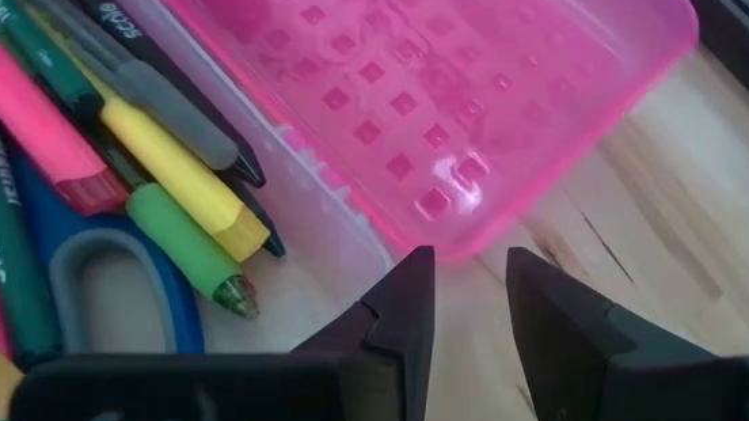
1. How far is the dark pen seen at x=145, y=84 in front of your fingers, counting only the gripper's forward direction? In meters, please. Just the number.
0.024
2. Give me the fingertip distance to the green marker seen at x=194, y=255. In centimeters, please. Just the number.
6.9
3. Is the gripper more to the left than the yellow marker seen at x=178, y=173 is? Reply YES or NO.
NO
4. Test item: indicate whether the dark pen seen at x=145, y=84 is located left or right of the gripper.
left
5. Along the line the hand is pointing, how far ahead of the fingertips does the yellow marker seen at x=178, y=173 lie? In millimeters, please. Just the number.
11
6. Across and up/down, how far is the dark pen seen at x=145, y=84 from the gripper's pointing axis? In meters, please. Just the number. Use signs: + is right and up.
[-0.087, 0.040]
